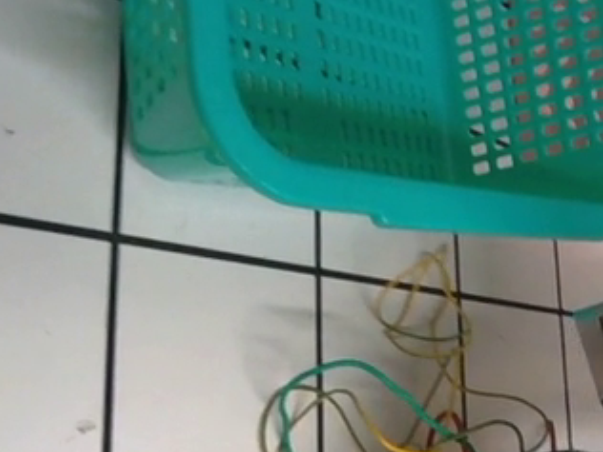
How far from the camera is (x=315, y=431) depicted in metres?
0.326

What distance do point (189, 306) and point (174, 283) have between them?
1.1 centimetres

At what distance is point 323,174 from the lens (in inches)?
8.49

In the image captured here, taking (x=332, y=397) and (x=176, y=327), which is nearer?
(x=176, y=327)

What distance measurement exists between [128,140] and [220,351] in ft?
0.298

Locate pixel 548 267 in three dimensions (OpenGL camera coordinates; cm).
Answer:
(15.6, -2.7, -46.8)

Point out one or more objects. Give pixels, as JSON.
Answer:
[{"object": "cables", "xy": [384, 418]}]

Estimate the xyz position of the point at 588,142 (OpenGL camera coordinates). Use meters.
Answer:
(0.143, 0.042, -0.374)

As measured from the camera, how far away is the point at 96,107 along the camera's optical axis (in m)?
0.295

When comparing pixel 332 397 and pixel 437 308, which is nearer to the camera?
pixel 332 397

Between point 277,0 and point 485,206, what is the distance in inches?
6.27

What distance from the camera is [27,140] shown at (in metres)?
0.274

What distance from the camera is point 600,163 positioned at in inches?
14.46

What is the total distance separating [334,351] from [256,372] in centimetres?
4.6

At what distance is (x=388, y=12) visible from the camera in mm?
413

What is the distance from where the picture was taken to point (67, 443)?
0.846ft

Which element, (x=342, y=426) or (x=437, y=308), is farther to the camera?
(x=437, y=308)

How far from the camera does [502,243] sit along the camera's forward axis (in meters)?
0.442
